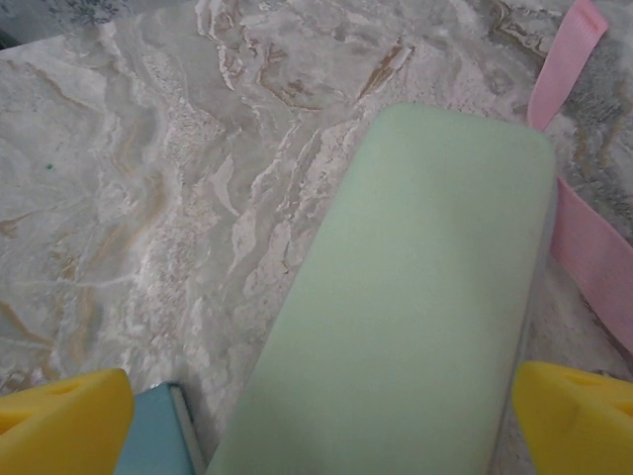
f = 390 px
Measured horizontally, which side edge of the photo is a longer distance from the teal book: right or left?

right

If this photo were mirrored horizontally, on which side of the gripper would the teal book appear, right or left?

right

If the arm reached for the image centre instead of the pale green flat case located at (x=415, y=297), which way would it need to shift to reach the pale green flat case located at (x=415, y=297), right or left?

right

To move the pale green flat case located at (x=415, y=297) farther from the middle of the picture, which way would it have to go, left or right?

right

